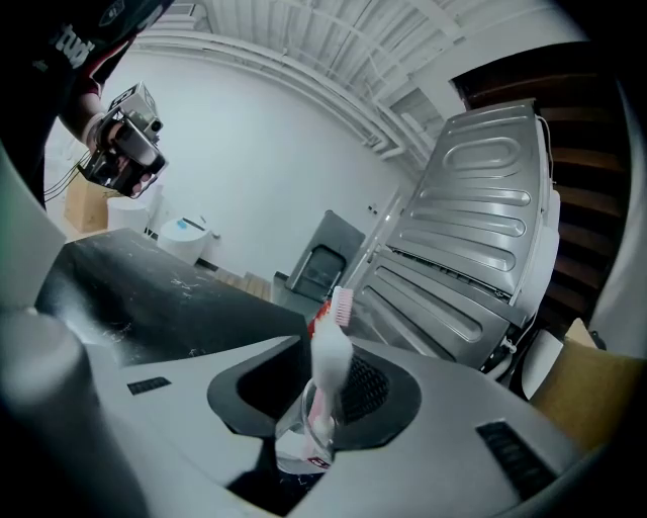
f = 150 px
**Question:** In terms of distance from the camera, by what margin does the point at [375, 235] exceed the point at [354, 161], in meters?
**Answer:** 0.33

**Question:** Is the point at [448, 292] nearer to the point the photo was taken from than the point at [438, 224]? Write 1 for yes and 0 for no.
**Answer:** 1

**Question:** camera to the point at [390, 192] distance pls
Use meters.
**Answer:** 2.08

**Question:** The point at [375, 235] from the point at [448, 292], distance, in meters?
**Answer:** 1.93

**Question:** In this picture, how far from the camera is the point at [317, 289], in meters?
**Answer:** 1.96

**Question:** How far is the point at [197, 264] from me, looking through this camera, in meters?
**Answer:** 1.60

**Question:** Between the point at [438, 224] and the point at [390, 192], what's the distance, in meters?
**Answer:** 1.98

